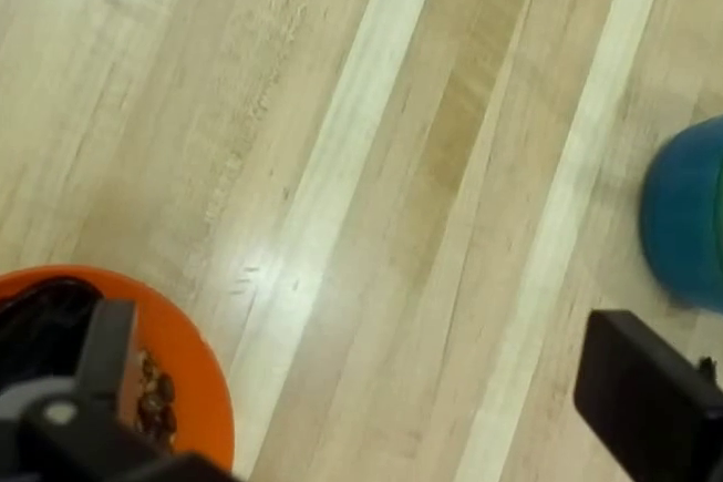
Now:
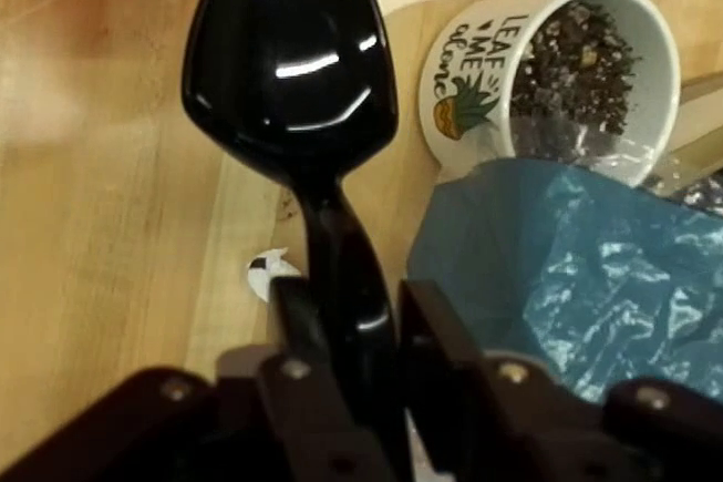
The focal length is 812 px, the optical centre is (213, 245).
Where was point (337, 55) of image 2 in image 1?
out of view
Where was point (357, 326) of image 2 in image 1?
moved
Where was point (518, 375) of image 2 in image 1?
on the gripper
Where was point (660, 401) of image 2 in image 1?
on the gripper
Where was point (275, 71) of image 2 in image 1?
out of view
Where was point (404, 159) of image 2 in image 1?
out of view
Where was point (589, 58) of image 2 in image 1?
out of view
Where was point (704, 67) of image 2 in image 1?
out of view
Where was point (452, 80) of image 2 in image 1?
out of view
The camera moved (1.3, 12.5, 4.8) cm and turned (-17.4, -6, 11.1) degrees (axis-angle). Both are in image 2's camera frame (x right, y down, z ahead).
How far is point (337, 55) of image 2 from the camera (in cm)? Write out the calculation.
In image 1: out of view, so can't triangulate
Depth by eye ~ 17.5 cm
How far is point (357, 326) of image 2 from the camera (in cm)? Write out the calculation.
In image 1: it moved, so can't triangulate
Depth by eye ~ 15.4 cm
